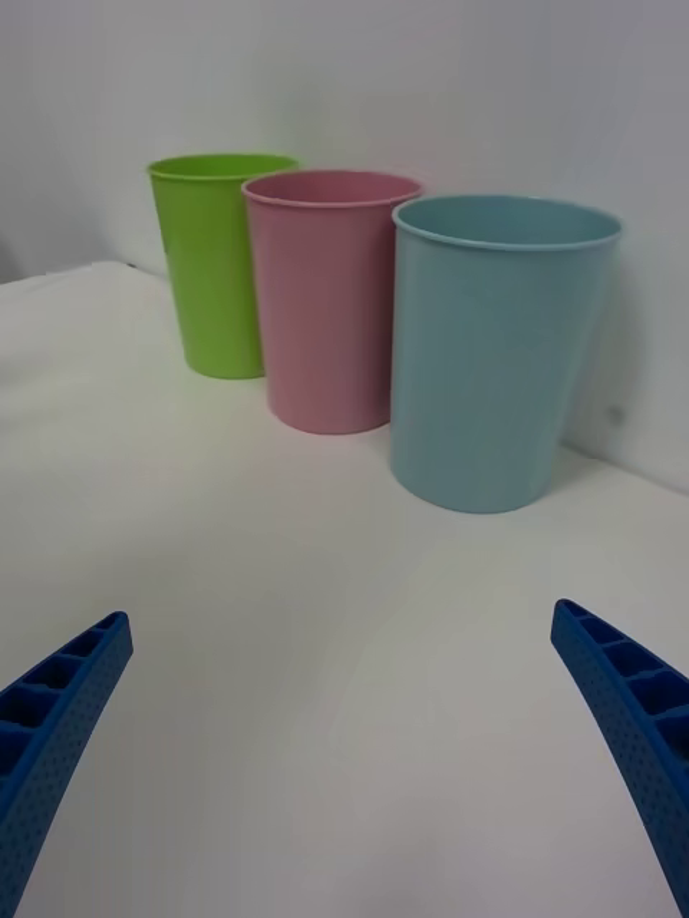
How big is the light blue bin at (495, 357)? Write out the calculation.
True size ≈ 26.1 cm
Edge pixels: (505, 511), (507, 197)
Apparent size = √((507 − 505)² + (511 − 197)²) = 314 px
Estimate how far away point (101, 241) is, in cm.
104.6
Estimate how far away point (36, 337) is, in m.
0.783
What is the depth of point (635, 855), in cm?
27.1
